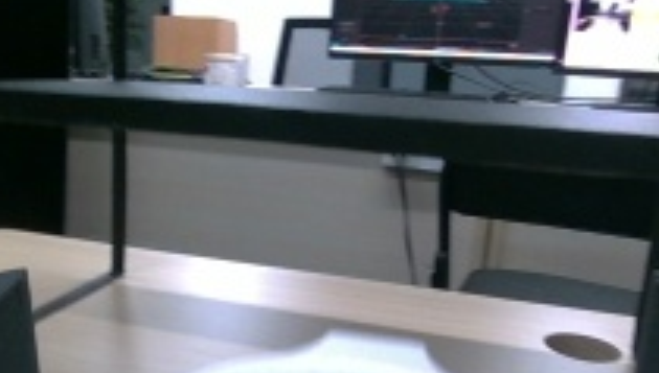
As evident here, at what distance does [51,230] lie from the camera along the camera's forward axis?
1.498 meters

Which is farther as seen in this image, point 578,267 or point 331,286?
point 578,267

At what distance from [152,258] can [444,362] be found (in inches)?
12.29

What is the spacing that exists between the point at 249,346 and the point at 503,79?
5.236ft

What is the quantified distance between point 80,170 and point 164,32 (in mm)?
2351

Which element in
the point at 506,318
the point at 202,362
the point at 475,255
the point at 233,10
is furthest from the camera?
the point at 233,10

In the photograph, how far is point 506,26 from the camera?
5.988 ft

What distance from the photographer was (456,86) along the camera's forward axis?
1963 mm

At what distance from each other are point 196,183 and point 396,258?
0.535 m

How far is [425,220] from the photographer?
1.613 m

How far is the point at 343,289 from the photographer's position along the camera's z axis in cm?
59.1

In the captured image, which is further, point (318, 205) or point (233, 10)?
point (233, 10)

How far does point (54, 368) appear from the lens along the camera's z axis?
40.3cm

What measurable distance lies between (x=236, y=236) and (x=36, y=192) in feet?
1.627

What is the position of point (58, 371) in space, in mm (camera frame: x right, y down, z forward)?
(-166, 113, 397)

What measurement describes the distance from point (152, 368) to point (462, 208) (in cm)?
74.2

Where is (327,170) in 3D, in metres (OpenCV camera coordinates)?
(-0.007, -0.034, 1.650)

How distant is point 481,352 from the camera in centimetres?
47.7

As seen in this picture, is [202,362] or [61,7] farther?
[61,7]

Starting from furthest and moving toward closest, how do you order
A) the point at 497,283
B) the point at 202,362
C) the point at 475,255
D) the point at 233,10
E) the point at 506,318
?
1. the point at 233,10
2. the point at 475,255
3. the point at 497,283
4. the point at 506,318
5. the point at 202,362

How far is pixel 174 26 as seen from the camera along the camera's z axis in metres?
3.969

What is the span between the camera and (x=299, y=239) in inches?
66.41

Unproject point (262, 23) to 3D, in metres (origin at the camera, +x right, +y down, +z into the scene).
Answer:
(-0.392, -0.916, 3.971)
